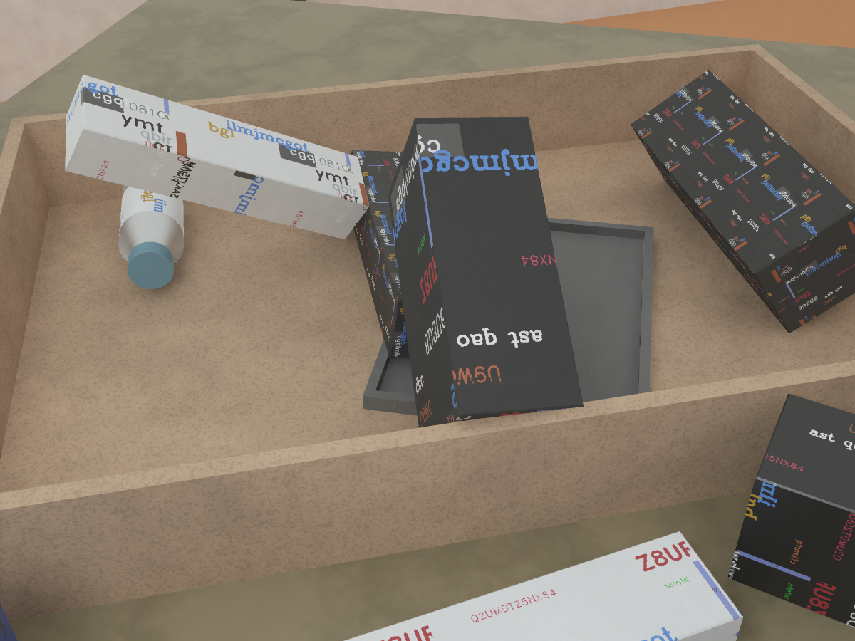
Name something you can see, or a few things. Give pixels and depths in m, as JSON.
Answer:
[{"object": "bottle", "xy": [150, 236], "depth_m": 0.655}]

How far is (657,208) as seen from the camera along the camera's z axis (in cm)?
74.6

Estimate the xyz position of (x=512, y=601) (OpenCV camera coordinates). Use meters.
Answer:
(0.037, 0.122, 0.420)

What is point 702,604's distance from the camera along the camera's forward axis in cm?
41.7

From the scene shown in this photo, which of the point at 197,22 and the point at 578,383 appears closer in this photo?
the point at 578,383

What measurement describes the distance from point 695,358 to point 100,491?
362mm

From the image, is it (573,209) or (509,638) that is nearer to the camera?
(509,638)

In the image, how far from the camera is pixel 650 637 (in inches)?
15.94

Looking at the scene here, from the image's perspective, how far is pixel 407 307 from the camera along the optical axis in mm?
548

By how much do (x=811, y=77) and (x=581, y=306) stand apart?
18.12 inches

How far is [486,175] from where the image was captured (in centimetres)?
49.9

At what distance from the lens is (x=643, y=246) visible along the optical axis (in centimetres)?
69.4

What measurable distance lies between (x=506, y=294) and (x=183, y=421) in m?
0.214

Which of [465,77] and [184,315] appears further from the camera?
[465,77]

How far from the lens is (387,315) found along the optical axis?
23.57 inches

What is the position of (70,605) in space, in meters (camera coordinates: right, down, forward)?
(-0.171, 0.137, 0.465)

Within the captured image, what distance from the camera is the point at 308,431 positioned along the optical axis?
21.96 inches

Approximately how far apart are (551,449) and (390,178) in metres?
0.288
